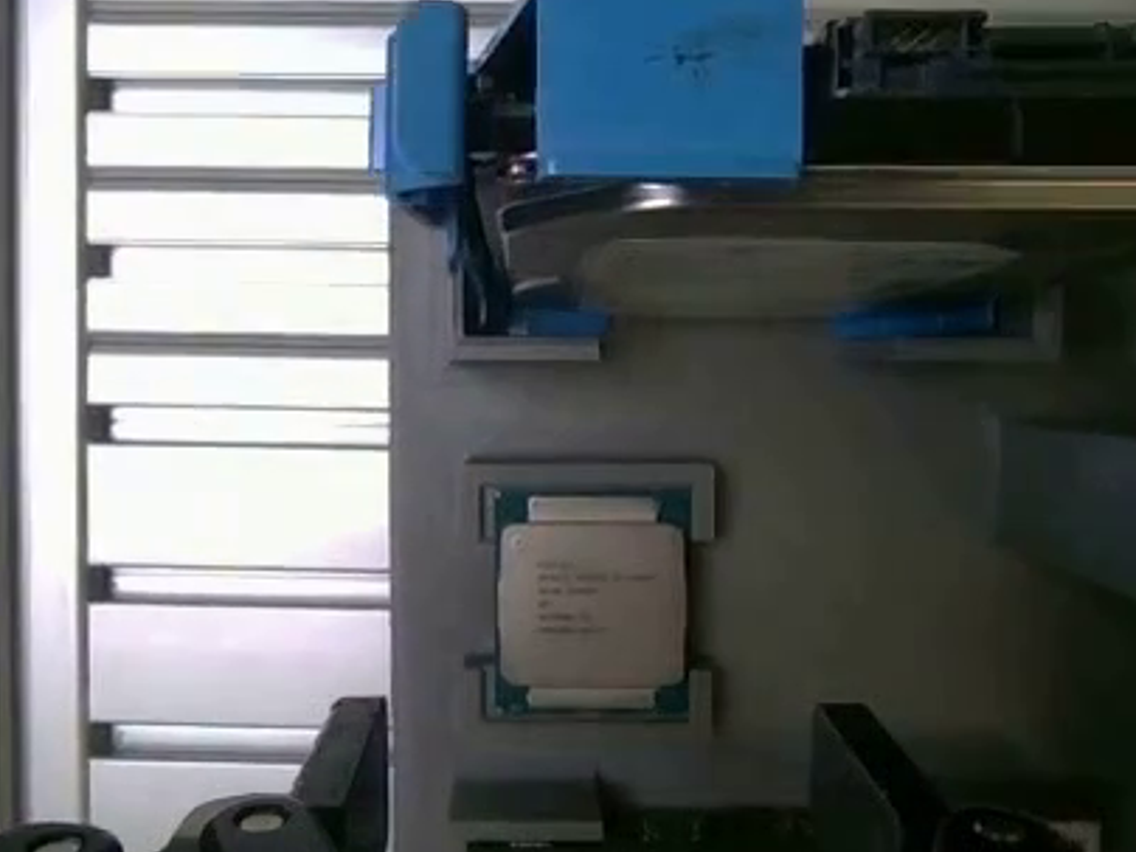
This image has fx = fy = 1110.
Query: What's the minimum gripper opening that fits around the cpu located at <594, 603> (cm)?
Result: 4.3 centimeters
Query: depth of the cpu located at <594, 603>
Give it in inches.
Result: 9.9 inches
